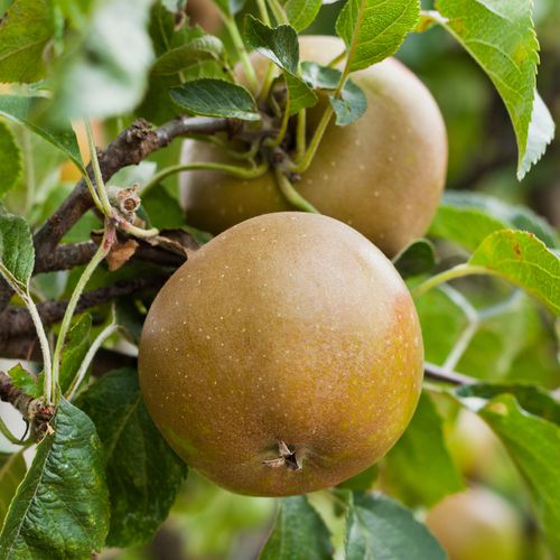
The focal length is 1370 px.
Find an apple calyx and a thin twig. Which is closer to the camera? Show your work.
Apple calyx: at (285, 458), depth: about 34.6 cm
Thin twig: at (447, 375), depth: about 46.5 cm
Depths: 34.6 < 46.5
Closer: apple calyx
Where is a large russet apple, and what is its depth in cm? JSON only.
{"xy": [282, 355], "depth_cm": 33.4}
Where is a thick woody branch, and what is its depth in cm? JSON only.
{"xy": [119, 159], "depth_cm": 36.7}
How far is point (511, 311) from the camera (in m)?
0.619
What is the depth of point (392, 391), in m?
0.346
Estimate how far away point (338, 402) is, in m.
0.337
